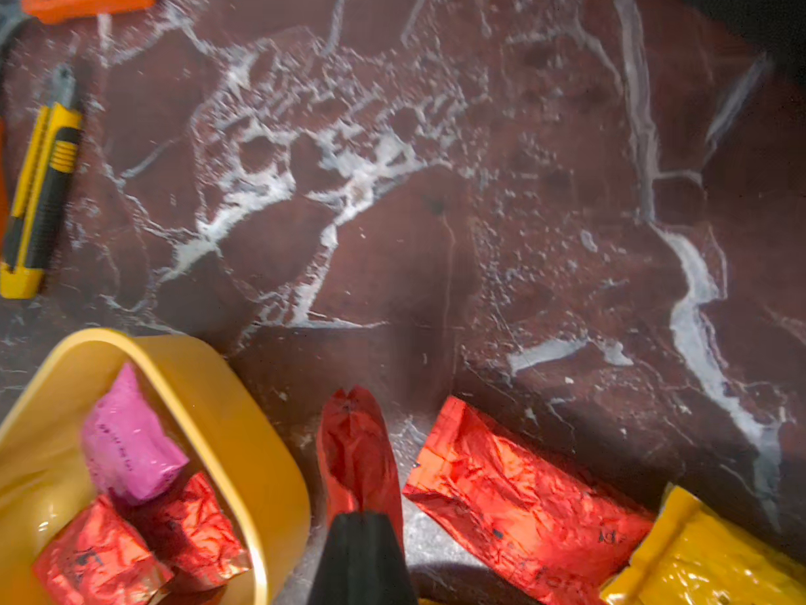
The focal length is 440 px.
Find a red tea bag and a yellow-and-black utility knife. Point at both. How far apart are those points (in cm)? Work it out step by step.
Red tea bag: at (553, 531), depth ≈ 17.7 cm
Yellow-and-black utility knife: at (42, 189), depth ≈ 30.1 cm
Difference across the image ≈ 33.0 cm
Depth difference = 30.1 - 17.7 = 12.4 cm
Distance = sqrt(difference across the image^2 + depth difference^2) = sqrt(33.0^2 + 12.4^2) = 35.3 cm
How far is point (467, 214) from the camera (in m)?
0.212
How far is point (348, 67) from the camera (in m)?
0.233
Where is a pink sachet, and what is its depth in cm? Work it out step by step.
Position in the image: (134, 457)
Edge pixels: (99, 401), (155, 497)
Size in pixels = sqrt((155 - 99)^2 + (497 - 401)^2) = 111 px
Physical size ≈ 5.2 cm
Depth = focal length * physical size / size in pixels = 440 * 5.2 / 111 = 20.6 cm
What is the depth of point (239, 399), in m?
0.238
